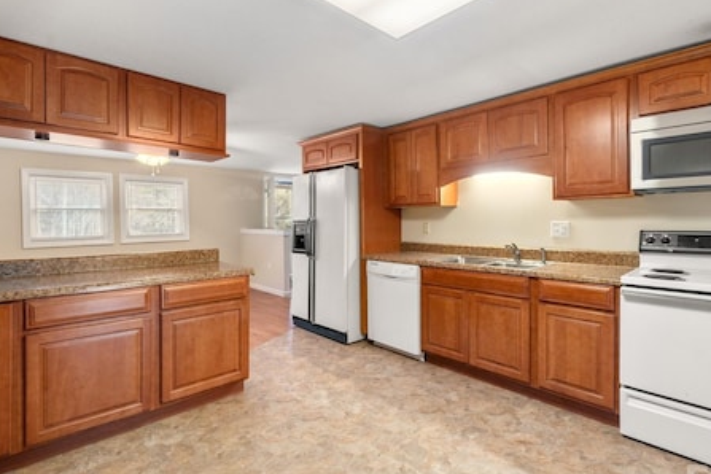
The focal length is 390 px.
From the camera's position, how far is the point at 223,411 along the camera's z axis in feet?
8.34

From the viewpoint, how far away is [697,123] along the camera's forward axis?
222 cm

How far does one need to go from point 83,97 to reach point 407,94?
85.0 inches

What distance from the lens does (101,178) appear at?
224 inches

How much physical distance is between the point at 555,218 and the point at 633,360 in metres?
1.20

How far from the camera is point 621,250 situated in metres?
2.81

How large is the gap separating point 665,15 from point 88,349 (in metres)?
3.34

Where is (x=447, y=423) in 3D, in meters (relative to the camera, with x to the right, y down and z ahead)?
(0.54, 1.11, 2.43)

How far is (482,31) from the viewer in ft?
6.47

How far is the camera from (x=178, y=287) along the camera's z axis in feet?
7.89

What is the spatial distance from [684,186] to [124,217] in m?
6.56

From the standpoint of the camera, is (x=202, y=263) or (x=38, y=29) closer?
(x=38, y=29)

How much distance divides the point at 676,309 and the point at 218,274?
259 centimetres

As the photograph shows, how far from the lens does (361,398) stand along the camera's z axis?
2.75m

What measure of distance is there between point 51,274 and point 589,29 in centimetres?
333

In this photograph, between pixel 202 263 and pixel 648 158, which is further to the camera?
pixel 202 263

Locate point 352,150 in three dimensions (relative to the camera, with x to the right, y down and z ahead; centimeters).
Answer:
(-4, -87, 389)

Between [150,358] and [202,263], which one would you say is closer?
[150,358]

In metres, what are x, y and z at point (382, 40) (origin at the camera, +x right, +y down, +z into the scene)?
(0.14, -1.06, 2.06)

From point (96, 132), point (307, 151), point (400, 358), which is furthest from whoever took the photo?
point (307, 151)

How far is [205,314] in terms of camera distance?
2557 millimetres

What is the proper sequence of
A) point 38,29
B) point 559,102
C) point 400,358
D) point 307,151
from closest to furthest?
point 38,29 < point 559,102 < point 400,358 < point 307,151

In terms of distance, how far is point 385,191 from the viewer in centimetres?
404
